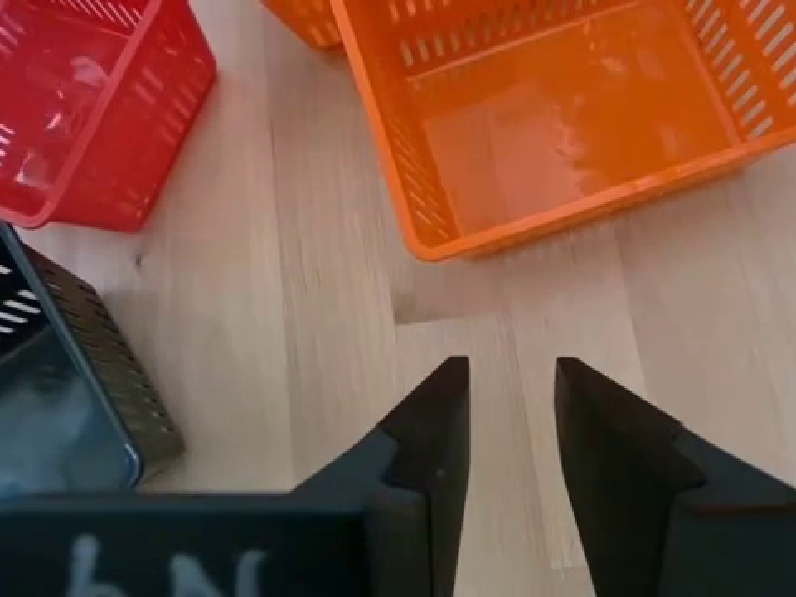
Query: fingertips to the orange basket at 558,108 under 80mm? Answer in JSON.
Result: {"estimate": false}
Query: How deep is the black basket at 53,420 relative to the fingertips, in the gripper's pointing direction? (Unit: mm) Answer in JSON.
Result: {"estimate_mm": 93}
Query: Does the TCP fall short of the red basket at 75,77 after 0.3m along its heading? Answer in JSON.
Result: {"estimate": false}
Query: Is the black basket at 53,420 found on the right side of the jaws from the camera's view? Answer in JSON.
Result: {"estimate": false}
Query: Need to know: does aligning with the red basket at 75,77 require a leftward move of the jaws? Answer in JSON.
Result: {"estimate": true}
